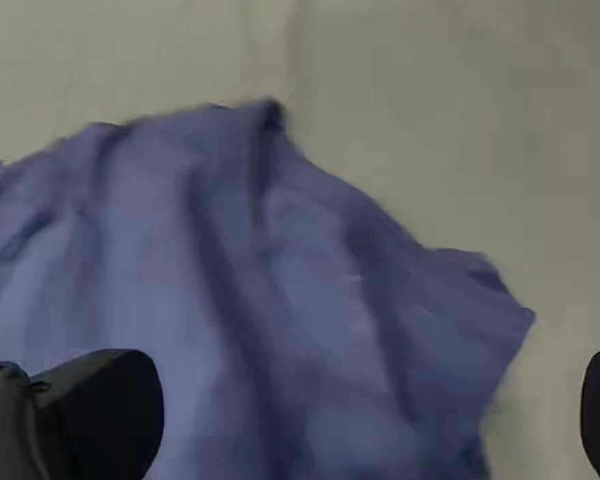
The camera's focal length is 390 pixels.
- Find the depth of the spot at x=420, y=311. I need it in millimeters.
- Around 126 mm
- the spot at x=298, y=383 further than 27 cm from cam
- No
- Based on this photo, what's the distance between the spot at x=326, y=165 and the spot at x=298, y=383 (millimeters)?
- Around 85 mm
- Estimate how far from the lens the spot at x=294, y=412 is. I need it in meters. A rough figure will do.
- Around 0.13 m
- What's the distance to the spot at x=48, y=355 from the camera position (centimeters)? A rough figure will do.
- Around 17 cm
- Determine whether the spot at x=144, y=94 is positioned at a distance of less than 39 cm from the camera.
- Yes
